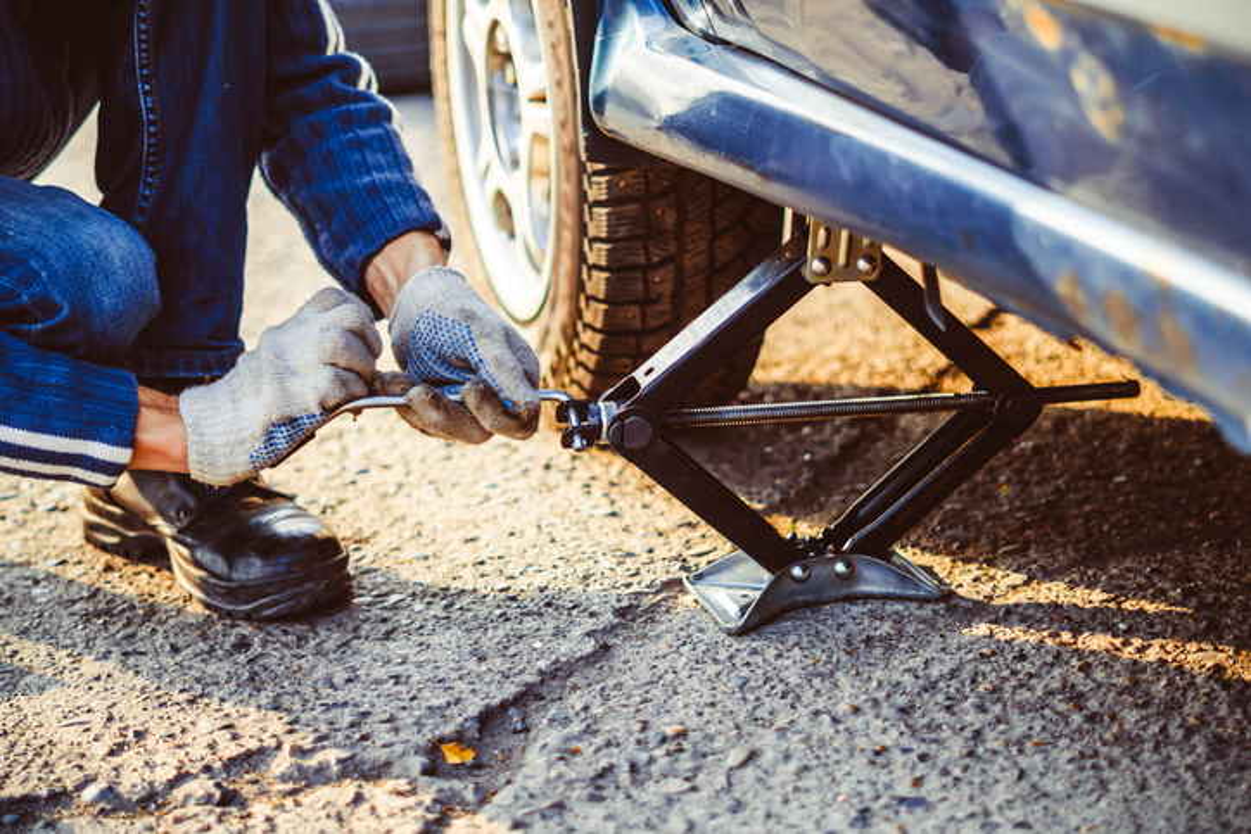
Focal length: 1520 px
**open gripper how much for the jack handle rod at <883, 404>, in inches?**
Approximately 0.4 inches.

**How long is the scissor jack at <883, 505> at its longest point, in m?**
Roughly 0.376 meters at its longest.

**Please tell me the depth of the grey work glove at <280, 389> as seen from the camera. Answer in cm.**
The camera is 93.1 centimeters from the grey work glove at <280, 389>.

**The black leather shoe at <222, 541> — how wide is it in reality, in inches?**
Looks like 3.5 inches.

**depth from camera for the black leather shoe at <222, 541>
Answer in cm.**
Its depth is about 103.9 centimeters.

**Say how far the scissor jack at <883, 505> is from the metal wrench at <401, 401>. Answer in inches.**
13.0 inches

